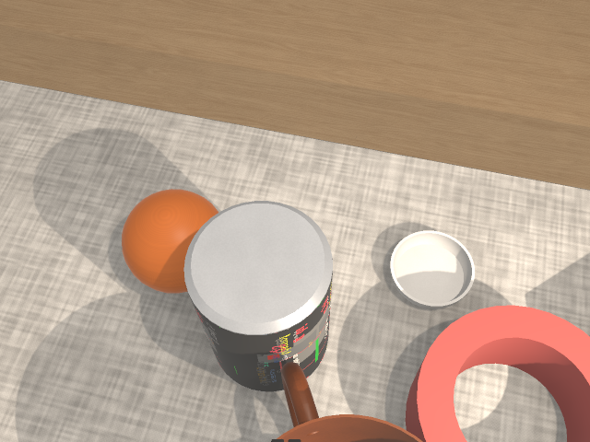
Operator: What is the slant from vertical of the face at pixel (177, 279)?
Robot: Approximately 15°.
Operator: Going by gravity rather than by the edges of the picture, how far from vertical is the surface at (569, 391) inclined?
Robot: Approximately 0°.
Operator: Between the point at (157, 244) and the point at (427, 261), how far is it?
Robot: Approximately 18.0 cm.
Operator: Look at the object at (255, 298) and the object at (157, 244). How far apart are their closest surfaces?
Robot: Approximately 1.0 cm.
